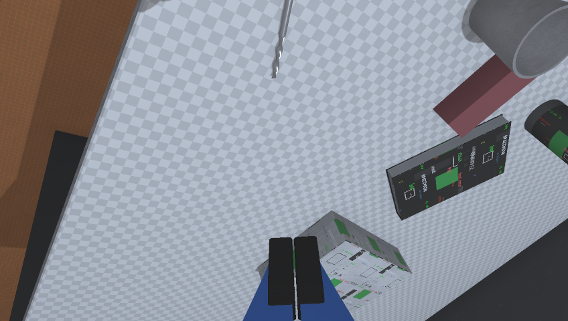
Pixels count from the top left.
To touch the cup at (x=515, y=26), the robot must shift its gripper 0.21m right, 0.03m up and 0.25m forward.
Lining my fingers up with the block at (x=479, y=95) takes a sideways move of 0.24m right.
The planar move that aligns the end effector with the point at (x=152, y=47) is 0.12m left and 0.02m up.
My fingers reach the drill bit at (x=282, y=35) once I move 0.00m left, 0.03m up and 0.26m forward.
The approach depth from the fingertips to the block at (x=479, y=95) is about 0.32m.
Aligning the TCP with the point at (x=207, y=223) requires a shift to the left.
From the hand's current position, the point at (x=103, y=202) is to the left.
